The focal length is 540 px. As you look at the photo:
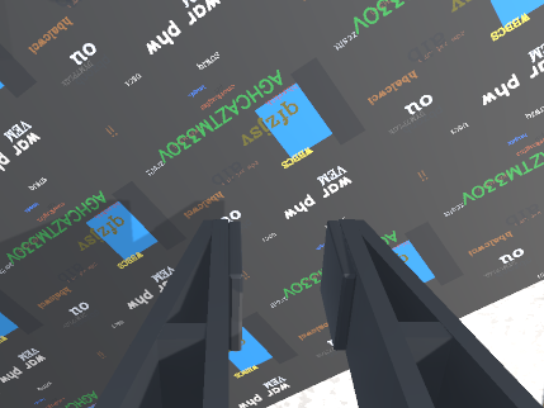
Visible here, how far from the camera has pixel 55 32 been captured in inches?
4.54

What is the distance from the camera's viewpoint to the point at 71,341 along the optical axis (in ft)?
0.550

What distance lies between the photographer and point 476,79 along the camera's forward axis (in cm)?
12.6

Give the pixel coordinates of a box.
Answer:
(198,75)

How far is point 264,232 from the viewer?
0.485 feet

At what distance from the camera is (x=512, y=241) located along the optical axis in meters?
0.153

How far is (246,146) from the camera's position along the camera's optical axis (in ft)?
0.437

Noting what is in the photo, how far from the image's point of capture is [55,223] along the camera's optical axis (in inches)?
5.64

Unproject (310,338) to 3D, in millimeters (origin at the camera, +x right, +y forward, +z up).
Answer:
(11, 171, -41)

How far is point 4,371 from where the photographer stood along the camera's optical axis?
17.4cm
